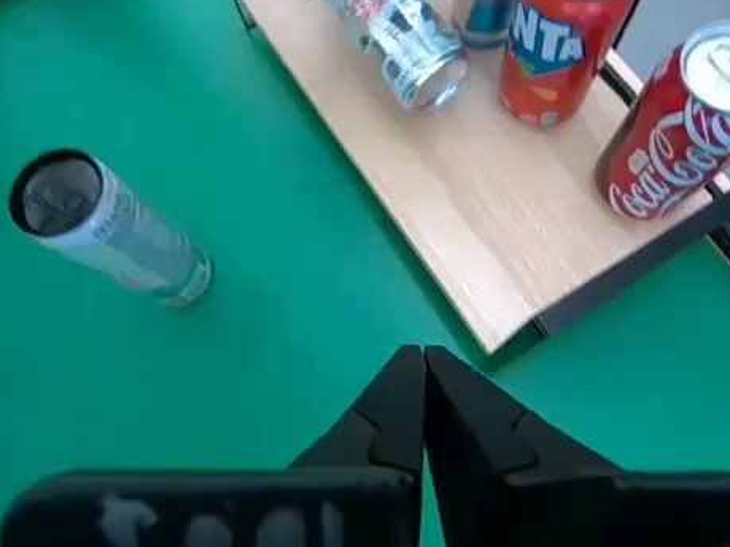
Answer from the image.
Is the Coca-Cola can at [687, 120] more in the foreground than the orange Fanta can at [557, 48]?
Yes.
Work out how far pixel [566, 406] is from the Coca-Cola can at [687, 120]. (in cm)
I'd say 20.8 cm.
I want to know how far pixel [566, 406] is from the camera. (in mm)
It's roughly 369 mm from the lens.
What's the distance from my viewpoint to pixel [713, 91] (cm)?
Pixel [713, 91] sits about 24.6 cm away.
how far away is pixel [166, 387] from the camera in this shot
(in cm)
It's roughly 40.5 cm from the lens.
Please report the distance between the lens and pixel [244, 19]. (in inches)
That's 19.8 in.
